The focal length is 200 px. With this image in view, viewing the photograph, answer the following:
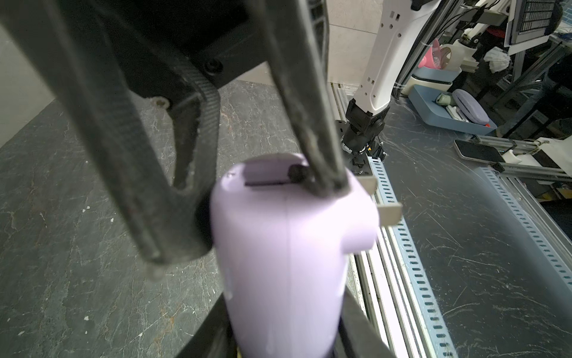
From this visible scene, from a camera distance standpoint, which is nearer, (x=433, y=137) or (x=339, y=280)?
(x=339, y=280)

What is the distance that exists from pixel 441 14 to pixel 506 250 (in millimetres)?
612

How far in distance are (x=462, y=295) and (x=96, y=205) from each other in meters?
0.709

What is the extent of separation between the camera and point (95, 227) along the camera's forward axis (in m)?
0.346

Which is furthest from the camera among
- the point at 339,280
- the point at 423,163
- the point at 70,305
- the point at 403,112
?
the point at 403,112

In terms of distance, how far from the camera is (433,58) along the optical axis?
2.466 ft

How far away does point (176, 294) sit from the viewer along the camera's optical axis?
31.2cm

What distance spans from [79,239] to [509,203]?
3.240 feet

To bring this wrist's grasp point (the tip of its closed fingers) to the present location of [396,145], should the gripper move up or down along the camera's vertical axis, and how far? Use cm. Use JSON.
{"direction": "up", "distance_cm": 12.2}

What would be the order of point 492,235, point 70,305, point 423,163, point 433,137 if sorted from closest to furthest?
point 70,305
point 492,235
point 423,163
point 433,137

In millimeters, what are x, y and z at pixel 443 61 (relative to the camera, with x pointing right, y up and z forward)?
(592, 385, 748)

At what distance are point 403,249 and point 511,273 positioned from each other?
245mm

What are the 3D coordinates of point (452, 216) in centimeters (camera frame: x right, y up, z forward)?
(41.0, -10.6, 49.2)

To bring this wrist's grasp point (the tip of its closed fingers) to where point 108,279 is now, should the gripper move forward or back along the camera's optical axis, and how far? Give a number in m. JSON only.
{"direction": "forward", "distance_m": 0.212}

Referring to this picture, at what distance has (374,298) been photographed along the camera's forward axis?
1.172 ft

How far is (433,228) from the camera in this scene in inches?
18.23

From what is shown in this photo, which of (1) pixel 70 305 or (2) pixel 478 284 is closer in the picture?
(1) pixel 70 305

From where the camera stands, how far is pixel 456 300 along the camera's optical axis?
37.7 centimetres

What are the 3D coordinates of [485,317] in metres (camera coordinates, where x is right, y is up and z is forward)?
(0.368, -0.253, 0.369)

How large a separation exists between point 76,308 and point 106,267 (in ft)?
0.174

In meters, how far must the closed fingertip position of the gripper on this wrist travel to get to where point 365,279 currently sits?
0.348

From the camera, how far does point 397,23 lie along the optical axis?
0.933 ft

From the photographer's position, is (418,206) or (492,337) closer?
(492,337)

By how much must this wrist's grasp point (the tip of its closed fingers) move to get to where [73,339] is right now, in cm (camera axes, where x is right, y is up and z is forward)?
(-28.2, -15.9, 17.1)

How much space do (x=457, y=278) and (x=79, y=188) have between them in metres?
0.758

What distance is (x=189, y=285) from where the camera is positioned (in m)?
0.322

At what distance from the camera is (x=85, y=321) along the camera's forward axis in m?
0.277
